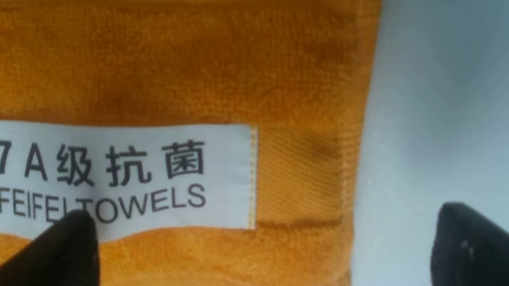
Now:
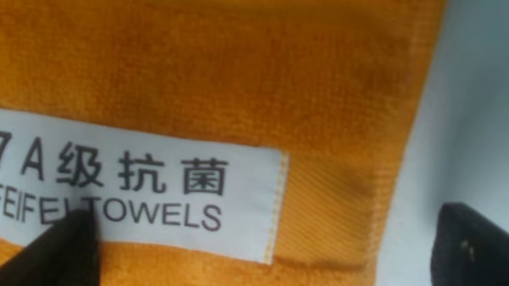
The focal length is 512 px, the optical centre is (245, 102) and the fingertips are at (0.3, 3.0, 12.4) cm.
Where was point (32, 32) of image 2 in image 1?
[22, 47]
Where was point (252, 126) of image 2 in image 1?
[221, 105]
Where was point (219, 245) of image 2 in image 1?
[206, 219]
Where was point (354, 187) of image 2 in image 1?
[320, 150]
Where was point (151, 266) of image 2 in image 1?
[150, 245]
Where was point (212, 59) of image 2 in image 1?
[181, 51]
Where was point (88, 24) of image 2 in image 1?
[69, 33]
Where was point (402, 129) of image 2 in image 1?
[359, 93]
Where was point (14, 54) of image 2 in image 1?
[9, 68]
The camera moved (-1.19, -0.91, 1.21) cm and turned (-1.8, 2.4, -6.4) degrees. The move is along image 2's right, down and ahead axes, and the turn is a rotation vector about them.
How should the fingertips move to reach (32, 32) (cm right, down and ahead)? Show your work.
Match in image 1: (22, 47)
Lens distortion: small
With the camera's turn undone = (22, 47) rotated by (1.8, -2.4, 6.4) degrees = (4, 3)
Disparity in y = 3 - 32 = -29 px
Pixels from centre = 3 - 102 = -99 px
Depth = (focal length × move down - pixels from centre × move ahead) / disparity = (512 × (-0.91) - (-99) × 1.21) / (-29) = (-465.92 - (-119.79)) / (-29) = -346.13 / (-29) = 11.9 cm
Right of the camera = (x - centre x) × depth / focal length = (32 - 245) × 11.9 / 512 = -5.0 cm
Down from the camera = (y - centre y) × depth / focal length = (32 - 102) × 11.9 / 512 = -1.6 cm
Offset = (right, down, depth) - fingertips = (-5.0, -1.6, 11.9) - (0.3, 3.0, 12.4) = (-5.3, -4.6, -0.5) cm
Between the fingers? no
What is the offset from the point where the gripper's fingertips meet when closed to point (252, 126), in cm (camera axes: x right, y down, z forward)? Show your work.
Match in image 1: (221, 105)
Lens distortion: small
With the camera's turn undone = (221, 105) rotated by (1.8, -2.4, 6.4) degrees = (200, 85)
Disparity in x = 200 - 252 = -52 px
Pixels from centre = 200 - 245 = -45 px
Depth = (focal length × move right - pixels from centre × move ahead) / disparity = (512 × (-1.19) - (-45) × 1.21) / (-52) = (-609.28 - (-54.45)) / (-52) = -554.83 / (-52) = 10.7 cm
Right of the camera = (x - centre x) × depth / focal length = (252 - 245) × 10.7 / 512 = 0.1 cm
Down from the camera = (y - centre y) × depth / focal length = (126 - 102) × 10.7 / 512 = 0.5 cm
Offset = (right, down, depth) - fingertips = (0.1, 0.5, 10.7) - (0.3, 3.0, 12.4) = (-0.2, -2.5, -1.7) cm
Between the fingers? no
